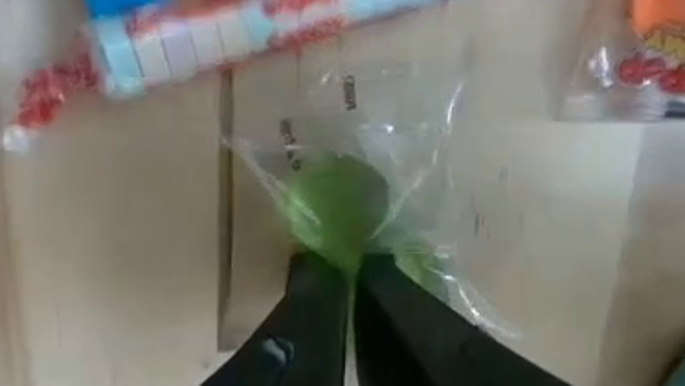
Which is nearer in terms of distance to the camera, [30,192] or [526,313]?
[30,192]

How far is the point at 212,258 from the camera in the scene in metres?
0.103

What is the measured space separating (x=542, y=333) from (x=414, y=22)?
7.2cm

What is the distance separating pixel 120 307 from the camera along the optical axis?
100 millimetres

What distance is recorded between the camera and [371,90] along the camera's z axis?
0.343 feet

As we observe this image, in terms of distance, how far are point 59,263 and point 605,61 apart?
0.106 m

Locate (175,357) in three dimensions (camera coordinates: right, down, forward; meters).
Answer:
(-0.030, 0.029, 0.105)

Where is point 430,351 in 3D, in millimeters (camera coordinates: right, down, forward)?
(10, 18, 71)

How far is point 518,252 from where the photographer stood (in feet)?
0.405

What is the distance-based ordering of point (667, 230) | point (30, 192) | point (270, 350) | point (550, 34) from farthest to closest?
point (667, 230)
point (550, 34)
point (30, 192)
point (270, 350)

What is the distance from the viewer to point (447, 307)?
84 mm

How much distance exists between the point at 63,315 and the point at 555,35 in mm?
101

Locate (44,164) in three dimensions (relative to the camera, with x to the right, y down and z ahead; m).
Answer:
(-0.046, -0.004, 0.090)

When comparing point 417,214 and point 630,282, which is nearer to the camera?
point 417,214

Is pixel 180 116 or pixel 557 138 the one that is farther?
pixel 557 138

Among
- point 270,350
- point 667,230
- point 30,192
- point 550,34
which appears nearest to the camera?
point 270,350

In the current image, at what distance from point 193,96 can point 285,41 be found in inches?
0.70

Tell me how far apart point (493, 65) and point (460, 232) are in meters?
0.032

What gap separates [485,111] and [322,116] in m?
0.032

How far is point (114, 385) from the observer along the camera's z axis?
0.103m

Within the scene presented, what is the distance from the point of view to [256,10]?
8.4 centimetres

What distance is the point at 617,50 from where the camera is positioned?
11.9 centimetres

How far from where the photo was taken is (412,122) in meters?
0.109
